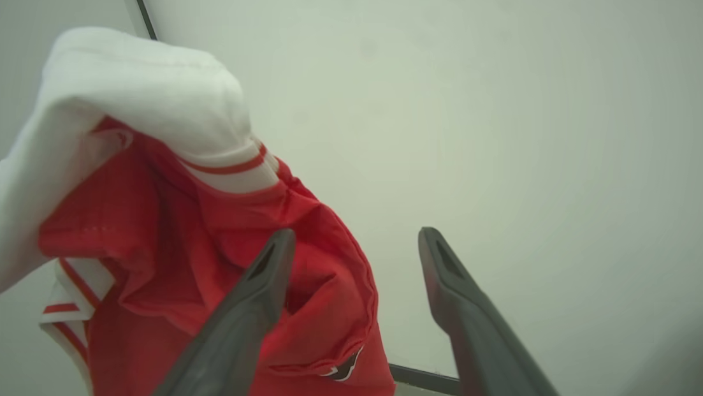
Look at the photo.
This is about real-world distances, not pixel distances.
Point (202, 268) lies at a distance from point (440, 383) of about 657 millimeters.
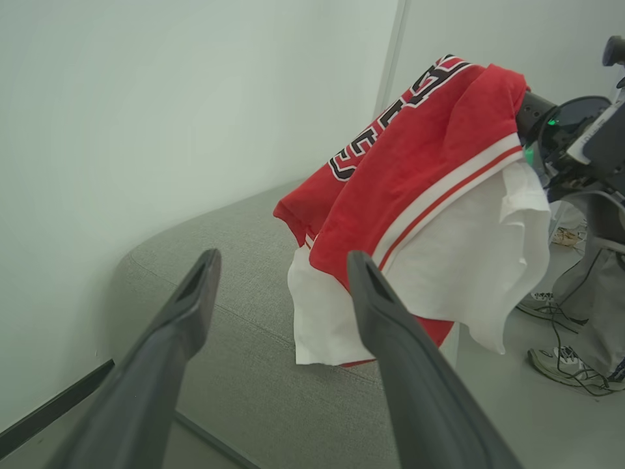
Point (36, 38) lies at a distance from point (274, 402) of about 512 millimeters.
